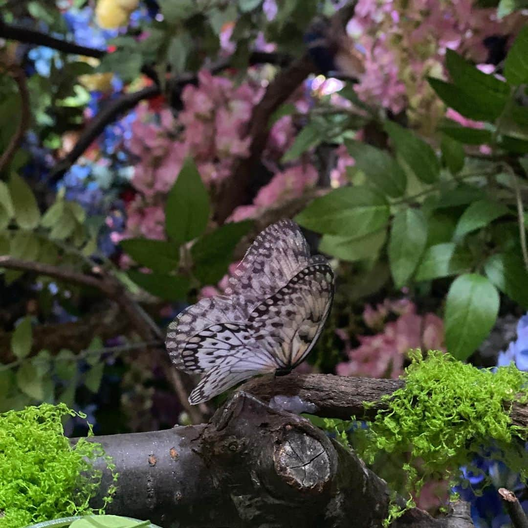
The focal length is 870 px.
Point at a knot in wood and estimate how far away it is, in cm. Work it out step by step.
Pixel: (302, 461)
Endpoints: (283, 434), (322, 490)
Apparent size = √((322 - 283)² + (490 - 434)²) = 68 px
True size ≈ 3.0 cm
Depth = focal length × true size / apparent size = 870 × 3.0 / 68 = 38.4 cm
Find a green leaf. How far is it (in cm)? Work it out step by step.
Pixel: (345, 212)
Endpoints: (295, 218), (388, 208)
Apparent size = √((388 - 295)² + (218 - 208)²) = 94 px
True size ≈ 7.1 cm
Depth = focal length × true size / apparent size = 870 × 7.1 / 94 = 65.7 cm
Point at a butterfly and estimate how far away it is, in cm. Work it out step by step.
Pixel: (255, 315)
Endpoints: (189, 397), (322, 256)
Apparent size = √((322 - 189)² + (397 - 256)²) = 194 px
True size ≈ 9.4 cm
Depth = focal length × true size / apparent size = 870 × 9.4 / 194 = 42.2 cm
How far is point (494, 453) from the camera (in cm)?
45.5
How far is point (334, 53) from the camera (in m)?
0.898
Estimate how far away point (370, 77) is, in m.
0.870
